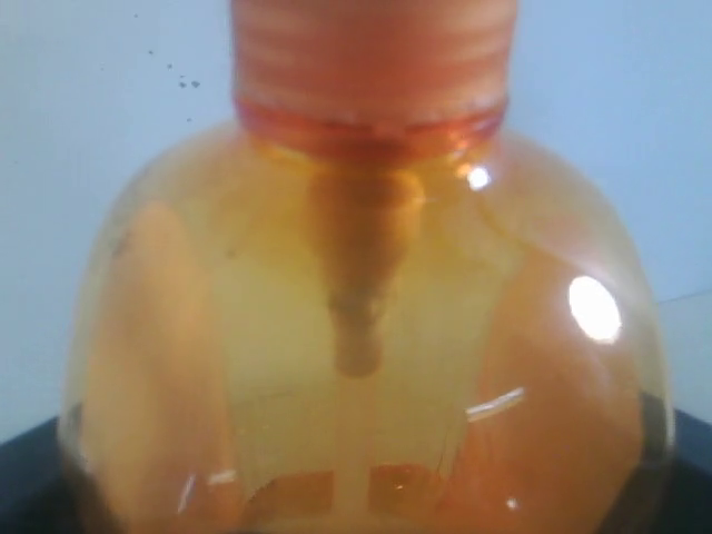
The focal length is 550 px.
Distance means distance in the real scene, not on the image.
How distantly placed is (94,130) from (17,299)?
0.560ft

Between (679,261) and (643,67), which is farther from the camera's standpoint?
(679,261)

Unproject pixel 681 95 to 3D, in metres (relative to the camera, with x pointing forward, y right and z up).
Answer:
(0.477, 0.282, 0.127)

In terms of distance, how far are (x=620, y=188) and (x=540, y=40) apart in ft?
0.537

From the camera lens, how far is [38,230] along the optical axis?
462 millimetres

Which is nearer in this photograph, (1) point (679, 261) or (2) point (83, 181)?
(2) point (83, 181)

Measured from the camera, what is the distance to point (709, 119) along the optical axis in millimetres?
490

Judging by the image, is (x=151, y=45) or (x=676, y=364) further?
(x=676, y=364)

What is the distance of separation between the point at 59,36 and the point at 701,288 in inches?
25.21

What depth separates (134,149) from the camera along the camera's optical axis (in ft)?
1.494

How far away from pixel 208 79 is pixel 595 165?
347 millimetres

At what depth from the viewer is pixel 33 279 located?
0.480m

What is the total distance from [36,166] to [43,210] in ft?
0.124

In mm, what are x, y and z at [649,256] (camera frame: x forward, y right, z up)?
(549, 293, -14)

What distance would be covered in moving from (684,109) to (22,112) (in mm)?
547

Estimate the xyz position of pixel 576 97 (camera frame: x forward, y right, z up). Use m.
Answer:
(0.467, 0.189, 0.123)

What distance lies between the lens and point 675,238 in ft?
1.788

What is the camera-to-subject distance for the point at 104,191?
0.462 meters

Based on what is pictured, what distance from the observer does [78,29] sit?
0.416 meters

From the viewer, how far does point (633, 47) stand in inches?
17.90

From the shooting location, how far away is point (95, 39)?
428 millimetres
